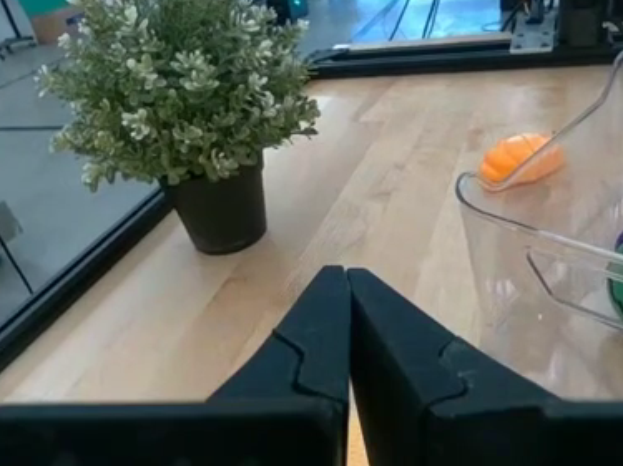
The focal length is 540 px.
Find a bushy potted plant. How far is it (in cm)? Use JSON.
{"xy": [176, 78], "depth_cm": 34.1}
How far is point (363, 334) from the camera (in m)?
0.086
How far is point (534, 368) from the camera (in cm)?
29.1
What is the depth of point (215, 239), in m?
0.437
